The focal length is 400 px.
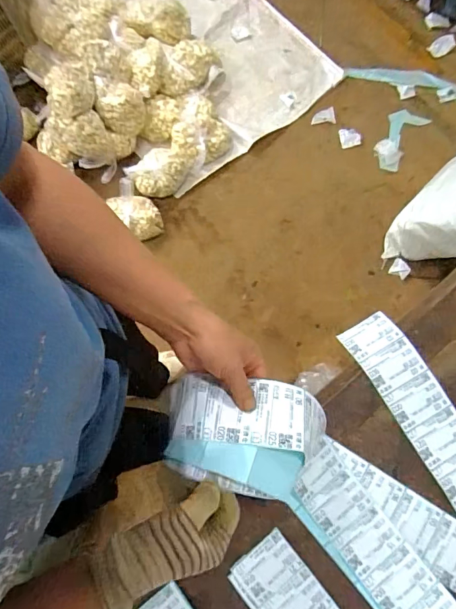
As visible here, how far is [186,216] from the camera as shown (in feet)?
4.56

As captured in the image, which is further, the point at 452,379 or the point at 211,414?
the point at 452,379

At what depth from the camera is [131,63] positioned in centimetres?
136.7

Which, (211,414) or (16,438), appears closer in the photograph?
(16,438)

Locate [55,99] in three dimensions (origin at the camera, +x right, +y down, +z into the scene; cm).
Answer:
(-52.5, -62.4, 123.4)

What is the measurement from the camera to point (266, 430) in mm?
397

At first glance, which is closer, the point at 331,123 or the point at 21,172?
the point at 21,172

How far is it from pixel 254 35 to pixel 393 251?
1.00m

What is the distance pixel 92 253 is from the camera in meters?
0.36

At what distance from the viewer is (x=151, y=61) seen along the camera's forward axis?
1373 mm

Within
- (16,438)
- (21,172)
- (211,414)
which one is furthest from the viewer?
(211,414)

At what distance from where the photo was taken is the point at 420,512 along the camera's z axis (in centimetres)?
48.7

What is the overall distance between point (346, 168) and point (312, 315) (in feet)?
1.81

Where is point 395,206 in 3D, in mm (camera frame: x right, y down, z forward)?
(574, -338, 1392)

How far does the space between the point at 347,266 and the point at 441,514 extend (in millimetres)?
961

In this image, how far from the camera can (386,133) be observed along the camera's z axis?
1459mm

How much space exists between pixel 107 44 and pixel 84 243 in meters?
1.27

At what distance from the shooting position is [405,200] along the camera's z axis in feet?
4.59

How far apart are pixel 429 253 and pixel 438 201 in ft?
0.51

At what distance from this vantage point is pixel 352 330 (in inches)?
22.13

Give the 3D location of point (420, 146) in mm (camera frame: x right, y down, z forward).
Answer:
(681, -559, 1434)

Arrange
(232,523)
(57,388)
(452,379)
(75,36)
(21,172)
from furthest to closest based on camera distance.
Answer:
(75,36)
(452,379)
(232,523)
(21,172)
(57,388)

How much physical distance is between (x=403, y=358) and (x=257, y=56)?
1.46m
